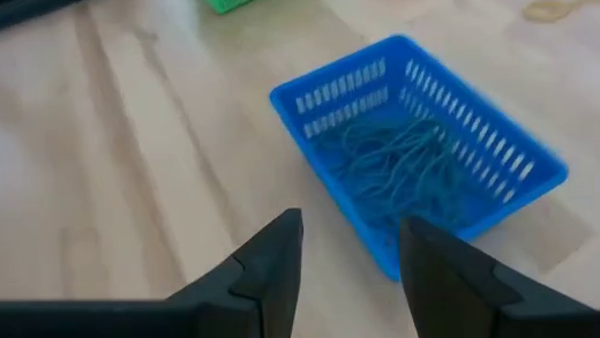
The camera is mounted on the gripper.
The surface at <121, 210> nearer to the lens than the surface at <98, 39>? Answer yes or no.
yes
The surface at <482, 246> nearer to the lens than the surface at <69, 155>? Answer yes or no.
yes
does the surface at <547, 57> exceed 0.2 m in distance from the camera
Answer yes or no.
yes
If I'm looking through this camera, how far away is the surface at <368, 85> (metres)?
~0.286 m
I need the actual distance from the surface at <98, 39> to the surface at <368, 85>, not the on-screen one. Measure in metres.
~0.337 m
